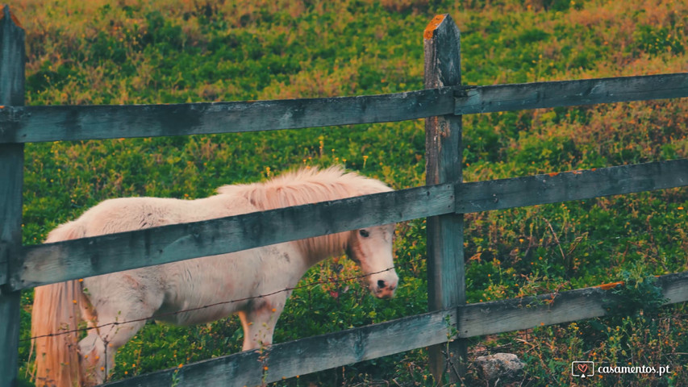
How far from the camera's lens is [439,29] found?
7.86 metres

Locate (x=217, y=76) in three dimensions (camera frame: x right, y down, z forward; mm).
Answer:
(-2149, -1978, 21953)

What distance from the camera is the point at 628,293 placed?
8945 mm

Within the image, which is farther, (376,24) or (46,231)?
(376,24)

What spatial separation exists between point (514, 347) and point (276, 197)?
2072mm

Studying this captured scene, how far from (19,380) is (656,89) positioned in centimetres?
502

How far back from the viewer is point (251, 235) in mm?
6746

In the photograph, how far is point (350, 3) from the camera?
28562mm

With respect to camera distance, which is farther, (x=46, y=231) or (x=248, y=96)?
(x=248, y=96)

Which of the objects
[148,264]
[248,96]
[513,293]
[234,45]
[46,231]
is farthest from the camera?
[234,45]

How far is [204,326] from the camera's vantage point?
404 inches

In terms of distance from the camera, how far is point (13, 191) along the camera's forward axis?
571 cm

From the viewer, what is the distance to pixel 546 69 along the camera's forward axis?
21297mm

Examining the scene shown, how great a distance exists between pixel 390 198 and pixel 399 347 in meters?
0.91

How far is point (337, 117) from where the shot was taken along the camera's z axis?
728cm

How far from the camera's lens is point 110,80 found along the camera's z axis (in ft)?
69.1

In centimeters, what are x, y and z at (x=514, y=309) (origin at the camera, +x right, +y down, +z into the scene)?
(111, 76, 847)

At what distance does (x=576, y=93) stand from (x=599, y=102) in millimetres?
305

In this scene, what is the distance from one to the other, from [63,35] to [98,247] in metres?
17.3

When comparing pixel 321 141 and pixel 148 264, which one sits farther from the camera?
pixel 321 141

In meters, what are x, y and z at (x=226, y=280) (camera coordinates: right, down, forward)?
(-0.80, 0.59, 8.78)

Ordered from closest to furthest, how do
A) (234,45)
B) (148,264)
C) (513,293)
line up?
(148,264) → (513,293) → (234,45)

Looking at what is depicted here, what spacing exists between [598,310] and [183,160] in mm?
9058
